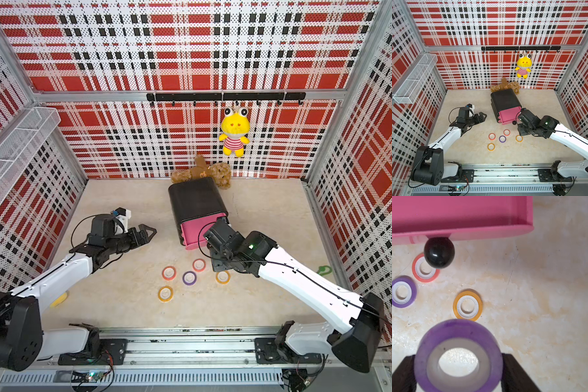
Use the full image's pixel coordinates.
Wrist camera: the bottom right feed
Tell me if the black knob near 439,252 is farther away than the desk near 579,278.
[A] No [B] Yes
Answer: A
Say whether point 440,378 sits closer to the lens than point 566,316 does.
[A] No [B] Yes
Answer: B
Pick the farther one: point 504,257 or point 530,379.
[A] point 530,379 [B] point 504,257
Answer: B
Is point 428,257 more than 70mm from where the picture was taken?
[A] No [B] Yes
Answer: B
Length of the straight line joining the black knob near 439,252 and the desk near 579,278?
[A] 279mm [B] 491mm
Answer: A
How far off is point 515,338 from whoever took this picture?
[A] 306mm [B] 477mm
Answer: A
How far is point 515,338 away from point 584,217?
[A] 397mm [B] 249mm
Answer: B
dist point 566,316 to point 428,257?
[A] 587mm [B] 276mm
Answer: B
